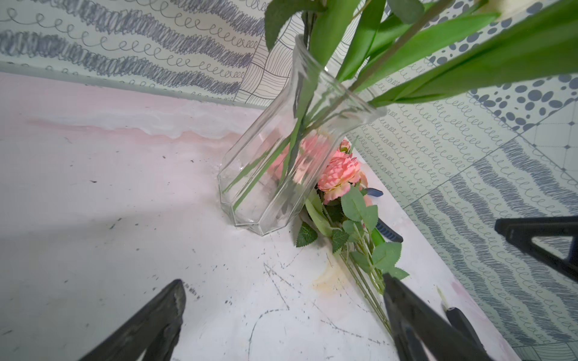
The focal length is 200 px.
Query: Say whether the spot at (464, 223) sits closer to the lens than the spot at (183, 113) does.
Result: no
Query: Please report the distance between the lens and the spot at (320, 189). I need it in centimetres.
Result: 30.9 centimetres
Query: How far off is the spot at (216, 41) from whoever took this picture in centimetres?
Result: 31.5 centimetres
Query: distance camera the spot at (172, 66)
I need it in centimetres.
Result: 31.0 centimetres
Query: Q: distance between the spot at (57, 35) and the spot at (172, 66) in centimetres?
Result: 11.9 centimetres
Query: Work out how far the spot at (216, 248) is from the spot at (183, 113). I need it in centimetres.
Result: 19.7 centimetres
